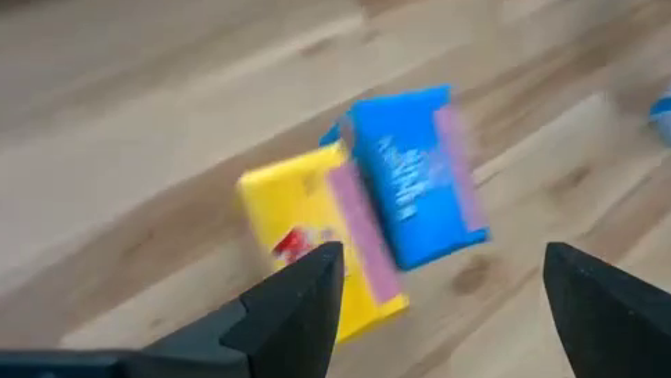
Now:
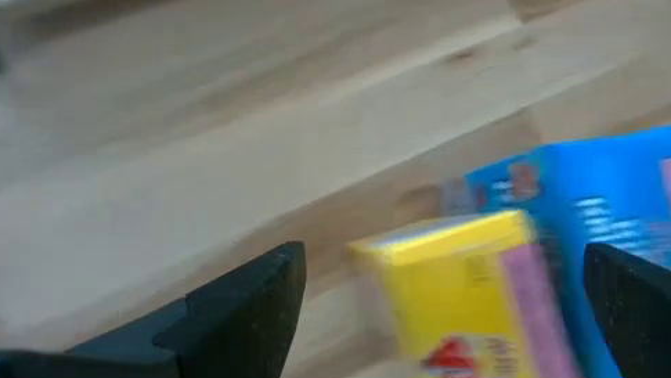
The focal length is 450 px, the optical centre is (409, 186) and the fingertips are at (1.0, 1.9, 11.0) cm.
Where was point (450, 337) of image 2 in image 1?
[292, 228]
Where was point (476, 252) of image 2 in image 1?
[307, 173]
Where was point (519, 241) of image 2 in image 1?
[337, 164]
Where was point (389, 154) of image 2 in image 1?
[259, 132]
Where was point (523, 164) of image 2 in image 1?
[344, 121]
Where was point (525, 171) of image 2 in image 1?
[346, 126]
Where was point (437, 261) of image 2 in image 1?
[279, 181]
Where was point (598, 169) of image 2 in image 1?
[391, 118]
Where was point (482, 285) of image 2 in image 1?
[312, 193]
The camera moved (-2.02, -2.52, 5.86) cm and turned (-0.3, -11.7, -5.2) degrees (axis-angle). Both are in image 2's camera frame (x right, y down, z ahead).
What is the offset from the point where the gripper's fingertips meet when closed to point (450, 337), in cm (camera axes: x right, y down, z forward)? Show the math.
Same point in image 1: (292, 228)
Lens distortion: small
With the camera's turn undone = (292, 228) rotated by (0.3, 11.7, 5.2) degrees = (383, 218)
Disparity in y = 218 - 337 = -119 px
Pixels from centre = 218 - 186 = 32 px
Depth = (focal length * move down - pixels from centre * move ahead) / disparity = (450 * (-2.52) - 32 * 5.86) / (-119) = (-1134 - 187.52) / (-119) = -1321.52 / (-119) = 11.1 cm
Right of the camera = (x - centre x) * depth / focal length = (450 - 409) * 11.1 / 450 = 1.0 cm
Down from the camera = (y - centre y) * depth / focal length = (337 - 186) * 11.1 / 450 = 3.7 cm
From the fingertips = (right, down, depth) - fingertips = (1.0, 3.7, 11.1) - (1.0, 1.9, 11.0) = (0.0, 1.8, 0.1) cm
Is that point where the fingertips would close? maybe
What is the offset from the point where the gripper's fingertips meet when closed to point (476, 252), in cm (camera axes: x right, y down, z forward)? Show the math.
Same point in image 1: (307, 173)
Lens distortion: small
With the camera's turn undone = (307, 173) rotated by (0.3, 11.7, 5.2) degrees = (402, 166)
Disparity in y = 166 - 252 = -86 px
Pixels from centre = 166 - 186 = -20 px
Depth = (focal length * move down - pixels from centre * move ahead) / disparity = (450 * (-2.52) - (-20) * 5.86) / (-86) = (-1134 - (-117.2)) / (-86) = -1016.8 / (-86) = 11.8 cm
Right of the camera = (x - centre x) * depth / focal length = (476 - 409) * 11.8 / 450 = 1.8 cm
Down from the camera = (y - centre y) * depth / focal length = (252 - 186) * 11.8 / 450 = 1.7 cm
From the fingertips = (right, down, depth) - fingertips = (1.8, 1.7, 11.8) - (1.0, 1.9, 11.0) = (0.8, -0.2, 0.8) cm
Is that point where the fingertips would close? maybe
